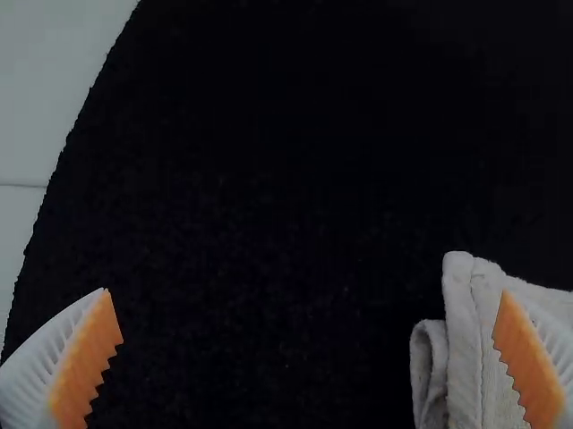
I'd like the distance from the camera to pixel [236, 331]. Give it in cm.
Roughly 21cm.
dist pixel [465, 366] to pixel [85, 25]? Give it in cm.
Roughly 35cm.
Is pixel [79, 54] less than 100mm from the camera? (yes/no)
No.
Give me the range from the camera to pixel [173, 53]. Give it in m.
Roughly 0.30m.
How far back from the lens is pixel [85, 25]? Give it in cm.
Roughly 32cm.
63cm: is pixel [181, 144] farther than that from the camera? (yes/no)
No.
